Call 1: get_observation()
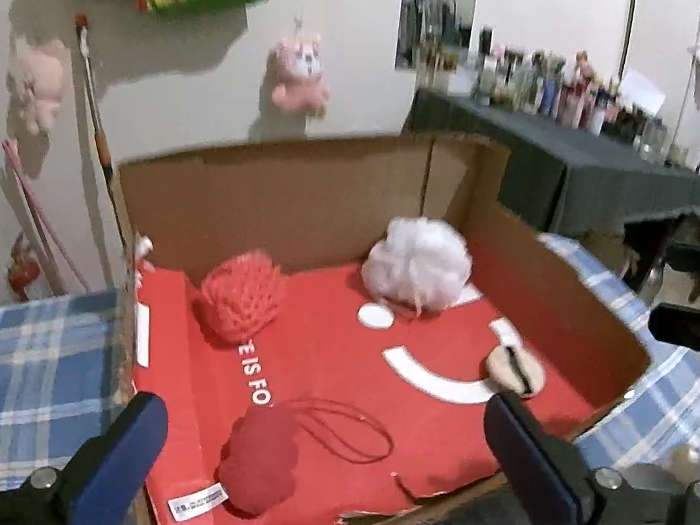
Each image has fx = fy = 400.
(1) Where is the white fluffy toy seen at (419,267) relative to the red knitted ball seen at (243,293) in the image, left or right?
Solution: Right.
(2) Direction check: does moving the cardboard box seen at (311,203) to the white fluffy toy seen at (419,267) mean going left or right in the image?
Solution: Right.
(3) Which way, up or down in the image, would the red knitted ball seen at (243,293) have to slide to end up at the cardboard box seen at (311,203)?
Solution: Up.
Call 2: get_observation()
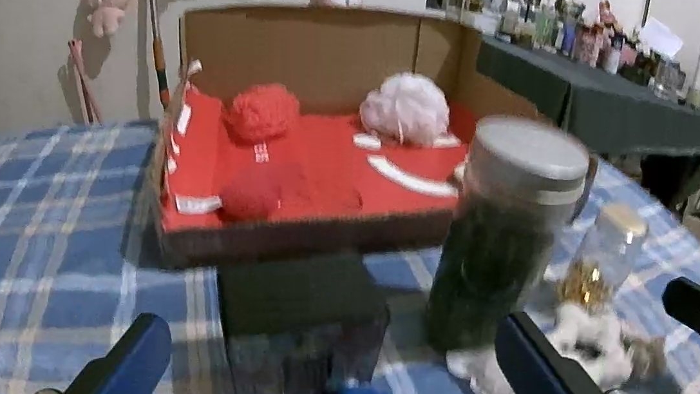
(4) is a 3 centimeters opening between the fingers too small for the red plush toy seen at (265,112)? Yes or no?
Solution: Yes.
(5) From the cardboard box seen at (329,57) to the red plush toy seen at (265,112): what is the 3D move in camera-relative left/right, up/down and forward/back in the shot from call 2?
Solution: 7 centimeters left, 8 centimeters down and 6 centimeters back.
